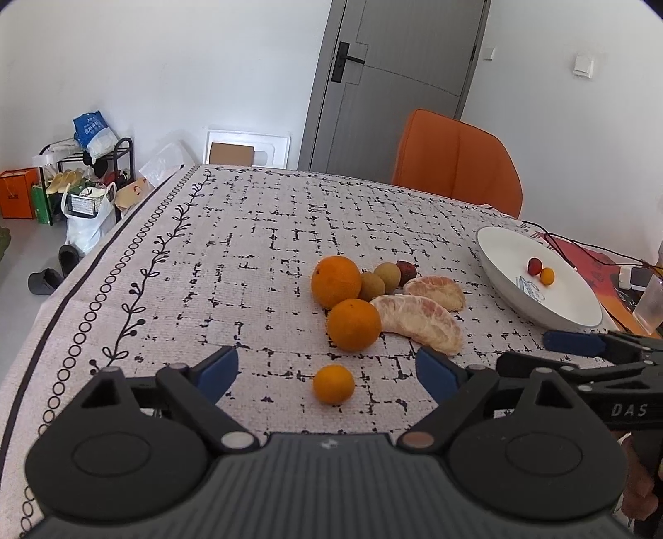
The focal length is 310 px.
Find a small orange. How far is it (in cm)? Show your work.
Pixel: (333, 383)
Edges: (318, 370), (347, 399)
Size in the image = √((347 - 318)² + (399 - 370)²) = 41 px
True size ≈ 2.5 cm
Distance from the camera = focal length × true size / size in the image = 310 × 2.5 / 41 = 18.9 cm
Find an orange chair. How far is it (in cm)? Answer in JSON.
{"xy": [456, 166], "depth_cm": 82.9}
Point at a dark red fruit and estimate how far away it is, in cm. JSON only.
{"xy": [405, 270], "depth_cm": 29.1}
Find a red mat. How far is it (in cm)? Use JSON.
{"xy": [584, 268], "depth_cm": 50.9}
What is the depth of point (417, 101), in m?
1.511
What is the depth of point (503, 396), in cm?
8.0
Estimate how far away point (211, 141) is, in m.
1.495
